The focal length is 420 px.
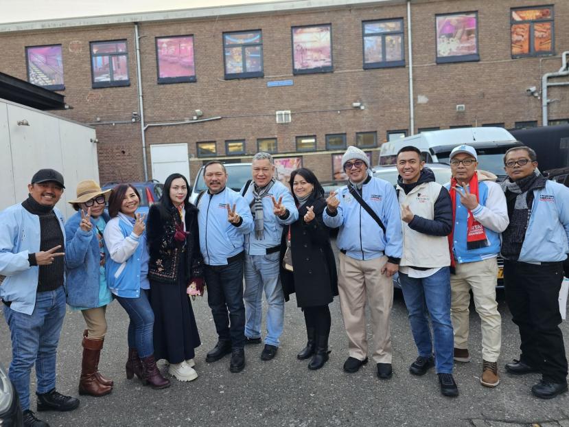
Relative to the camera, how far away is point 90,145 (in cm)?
1285

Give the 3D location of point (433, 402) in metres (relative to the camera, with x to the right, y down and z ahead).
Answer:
(1.13, 1.43, 3.21)

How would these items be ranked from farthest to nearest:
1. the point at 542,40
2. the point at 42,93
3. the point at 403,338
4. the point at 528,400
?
1. the point at 542,40
2. the point at 42,93
3. the point at 403,338
4. the point at 528,400

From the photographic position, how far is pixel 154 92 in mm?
17254

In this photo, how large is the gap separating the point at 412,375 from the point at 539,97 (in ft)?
54.6

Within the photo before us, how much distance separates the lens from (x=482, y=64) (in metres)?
16.5

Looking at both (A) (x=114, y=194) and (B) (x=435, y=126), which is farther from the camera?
(B) (x=435, y=126)

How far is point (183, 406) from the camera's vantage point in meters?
3.31

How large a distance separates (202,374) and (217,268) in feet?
3.14

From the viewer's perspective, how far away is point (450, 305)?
3.63 meters

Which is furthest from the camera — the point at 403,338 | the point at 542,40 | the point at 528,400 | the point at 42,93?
the point at 542,40

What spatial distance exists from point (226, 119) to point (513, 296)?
588 inches

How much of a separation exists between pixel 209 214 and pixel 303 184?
929 millimetres

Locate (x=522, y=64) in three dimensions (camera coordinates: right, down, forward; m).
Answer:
(9.22, -5.78, 16.41)

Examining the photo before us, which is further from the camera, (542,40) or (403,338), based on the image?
(542,40)

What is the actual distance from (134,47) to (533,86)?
15.9 m

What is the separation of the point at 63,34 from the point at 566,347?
19688mm

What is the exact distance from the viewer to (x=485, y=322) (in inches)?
137

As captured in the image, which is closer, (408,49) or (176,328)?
(176,328)

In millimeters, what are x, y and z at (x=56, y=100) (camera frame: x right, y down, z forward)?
(-6331, -3137, 11786)

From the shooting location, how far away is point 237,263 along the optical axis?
4.06 meters

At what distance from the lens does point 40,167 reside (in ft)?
31.8

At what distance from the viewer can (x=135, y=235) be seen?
3.38m
